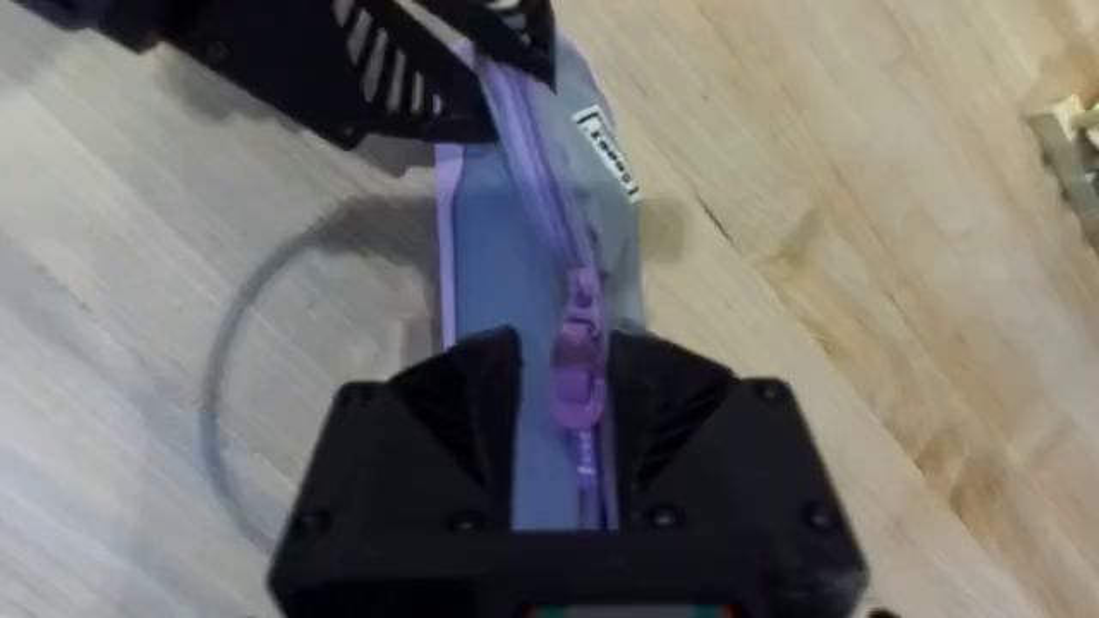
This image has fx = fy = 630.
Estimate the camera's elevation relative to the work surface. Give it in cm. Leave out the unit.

29.0

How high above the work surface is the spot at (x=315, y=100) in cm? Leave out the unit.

10.6

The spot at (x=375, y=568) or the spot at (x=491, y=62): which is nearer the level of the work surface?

spot at (x=491, y=62)

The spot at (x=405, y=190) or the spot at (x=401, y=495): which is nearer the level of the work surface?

spot at (x=405, y=190)

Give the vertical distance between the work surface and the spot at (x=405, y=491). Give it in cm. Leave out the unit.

19.8

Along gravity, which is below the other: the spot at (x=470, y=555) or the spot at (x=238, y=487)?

spot at (x=238, y=487)

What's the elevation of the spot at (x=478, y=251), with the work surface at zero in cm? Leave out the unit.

4.9

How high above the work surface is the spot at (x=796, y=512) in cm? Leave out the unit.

21.4

